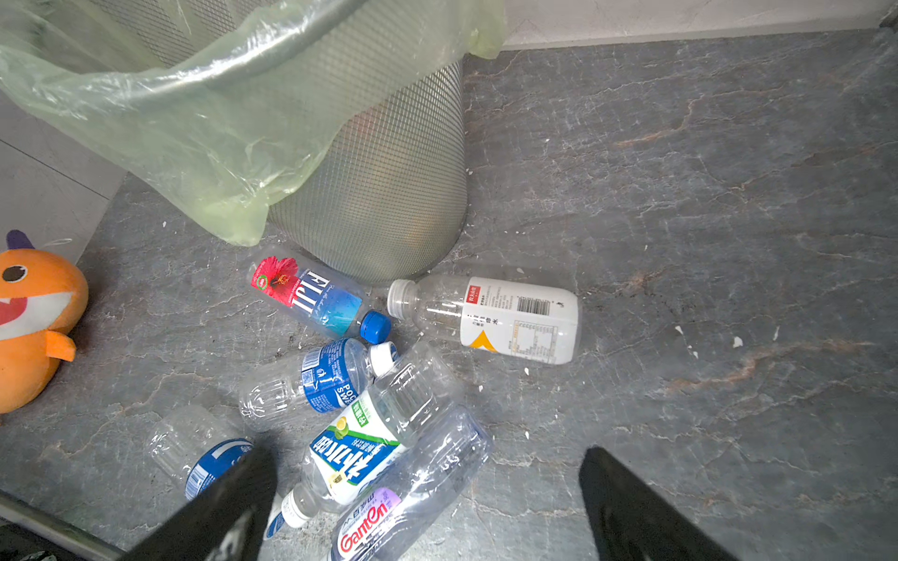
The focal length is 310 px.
**How far ahead of the fingertips is the white cap @ 397,289, measured along the gripper's pointing direction?
1: 15.9 cm
2: 23.8 cm**
2: 23.8 cm

**Is the white-label bottle @ 500,316 left or right of the robot hand?
1: right
2: left**
1: right

**Is the white cap @ 397,289 sitting left or right of the fingertips?
1: right
2: left**
2: left

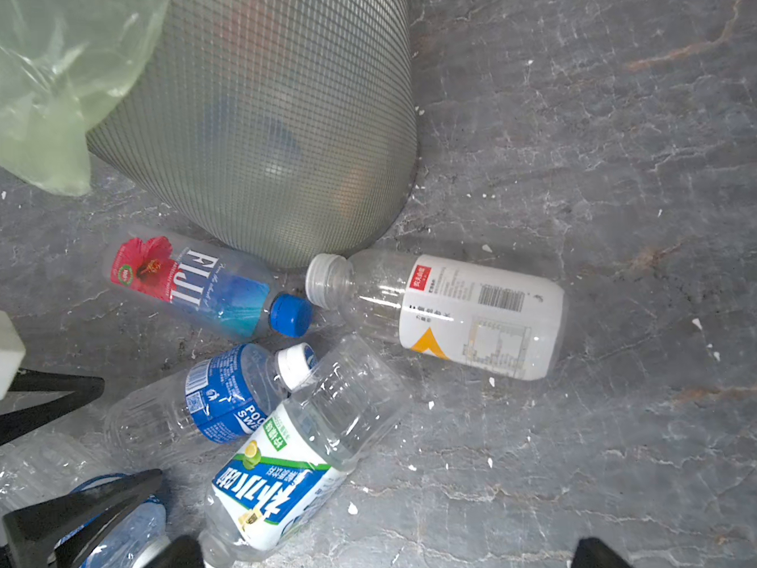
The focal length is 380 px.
**How far ahead of the fingertips is the white-label bottle @ 475,314, measured along the gripper's pointing direction?
1: 16.3 cm
2: 8.2 cm
3: 32.3 cm
4: 63.9 cm**
1: 16.3 cm

**Is the white-label bottle @ 475,314 left or right of the robot hand?
1: left
2: right**
2: right

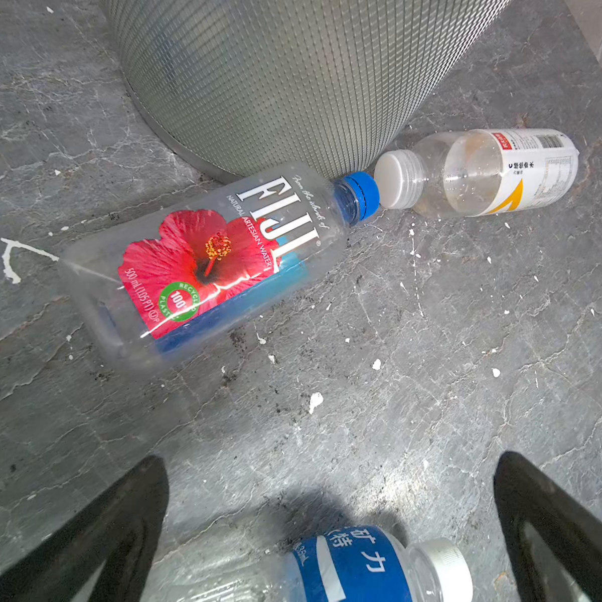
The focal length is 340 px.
**How far ahead of the fingertips is the white cap @ 398,172, measured along the gripper's pointing direction?
1: 18.9 cm
2: 11.0 cm**
1: 18.9 cm

**Is the Fiji bottle @ 170,277 left or right of the robot hand?
1: right
2: left**
2: left

